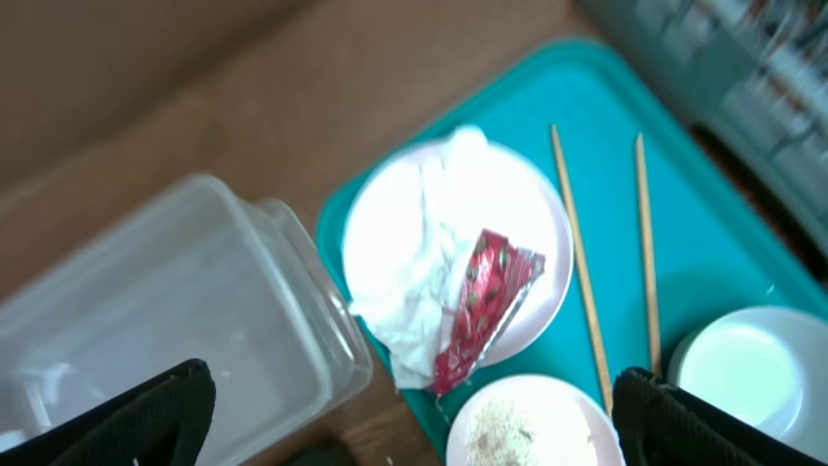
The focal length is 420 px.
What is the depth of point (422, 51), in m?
0.40
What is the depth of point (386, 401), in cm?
35.8
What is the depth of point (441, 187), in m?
0.36
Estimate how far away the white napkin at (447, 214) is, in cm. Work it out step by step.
Physical size ≈ 19.1 cm
Edges: (389, 349), (482, 134)
Apparent size = √((482 − 389)² + (349 − 134)²) = 234 px
Distance from the camera = focal length × physical size ÷ apparent size = 420 × 19.1 ÷ 234 = 34.3 cm
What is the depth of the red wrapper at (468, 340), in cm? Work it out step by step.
Physical size ≈ 12.3 cm
Edges: (443, 393), (513, 248)
Apparent size = √((513 − 443)² + (393 − 248)²) = 161 px
Distance from the camera = focal length × physical size ÷ apparent size = 420 × 12.3 ÷ 161 = 32.1 cm
